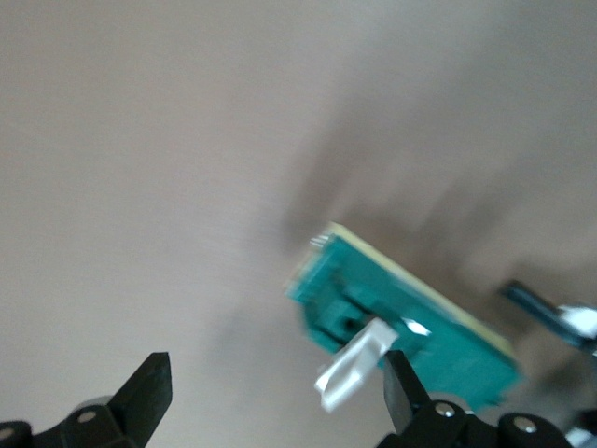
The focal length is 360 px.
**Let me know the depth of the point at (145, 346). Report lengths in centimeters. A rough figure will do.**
26

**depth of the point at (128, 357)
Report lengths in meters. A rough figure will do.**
0.26

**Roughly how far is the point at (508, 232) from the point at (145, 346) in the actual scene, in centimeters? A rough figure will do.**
24

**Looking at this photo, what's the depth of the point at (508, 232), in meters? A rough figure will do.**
0.19

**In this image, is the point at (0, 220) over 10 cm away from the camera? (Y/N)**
Y

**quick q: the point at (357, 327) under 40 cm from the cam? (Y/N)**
Y

